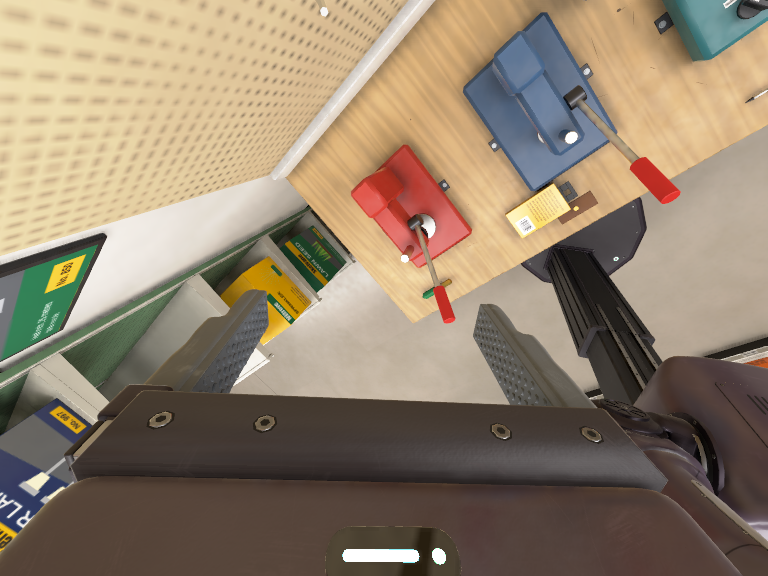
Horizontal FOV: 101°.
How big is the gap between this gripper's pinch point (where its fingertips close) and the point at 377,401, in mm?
90

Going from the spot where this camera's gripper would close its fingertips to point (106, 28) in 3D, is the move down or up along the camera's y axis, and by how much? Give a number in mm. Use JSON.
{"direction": "up", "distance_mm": 240}

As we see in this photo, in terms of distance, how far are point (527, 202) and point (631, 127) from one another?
0.249 metres

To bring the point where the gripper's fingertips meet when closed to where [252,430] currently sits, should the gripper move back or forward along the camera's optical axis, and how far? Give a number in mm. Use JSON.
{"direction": "back", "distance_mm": 99}

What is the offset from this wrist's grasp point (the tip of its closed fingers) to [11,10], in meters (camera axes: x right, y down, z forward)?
(-0.257, -0.208, 0.059)

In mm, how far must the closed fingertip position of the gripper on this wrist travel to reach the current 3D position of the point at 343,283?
2080

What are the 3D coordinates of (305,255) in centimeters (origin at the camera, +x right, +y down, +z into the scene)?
(-42.2, -17.5, 170.1)

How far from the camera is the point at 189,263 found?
3.616ft

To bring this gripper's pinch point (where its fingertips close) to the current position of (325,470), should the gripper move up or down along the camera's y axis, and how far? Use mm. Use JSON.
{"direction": "down", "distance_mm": 20}

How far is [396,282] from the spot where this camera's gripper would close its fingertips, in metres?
0.887

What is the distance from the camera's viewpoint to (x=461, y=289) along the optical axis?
995 mm

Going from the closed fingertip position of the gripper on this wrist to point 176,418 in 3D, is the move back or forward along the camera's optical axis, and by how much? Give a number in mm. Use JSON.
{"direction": "back", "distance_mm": 98}

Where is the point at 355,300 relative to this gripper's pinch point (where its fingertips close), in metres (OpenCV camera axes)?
(-0.199, 0.076, 2.102)

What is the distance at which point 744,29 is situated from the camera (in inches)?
21.46

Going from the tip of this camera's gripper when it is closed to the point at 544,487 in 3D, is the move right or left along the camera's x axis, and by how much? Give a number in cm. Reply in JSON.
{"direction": "right", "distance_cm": 3.5}

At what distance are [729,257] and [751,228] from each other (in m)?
0.147

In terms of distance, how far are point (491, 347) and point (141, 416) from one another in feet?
0.413

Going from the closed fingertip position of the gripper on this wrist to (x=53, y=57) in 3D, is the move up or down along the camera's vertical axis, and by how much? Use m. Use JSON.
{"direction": "up", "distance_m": 0.207}

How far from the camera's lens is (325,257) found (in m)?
1.819

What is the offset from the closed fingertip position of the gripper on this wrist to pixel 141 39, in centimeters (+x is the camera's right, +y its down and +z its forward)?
(-23.0, -25.5, 14.4)
